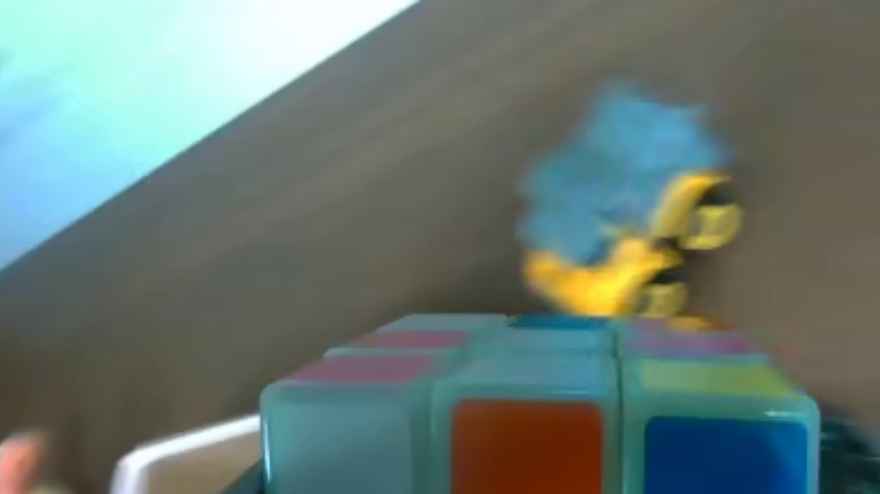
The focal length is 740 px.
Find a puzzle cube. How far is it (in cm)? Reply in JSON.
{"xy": [721, 424], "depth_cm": 7.0}
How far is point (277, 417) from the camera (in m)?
0.076
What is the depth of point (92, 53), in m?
0.620
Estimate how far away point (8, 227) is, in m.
0.835
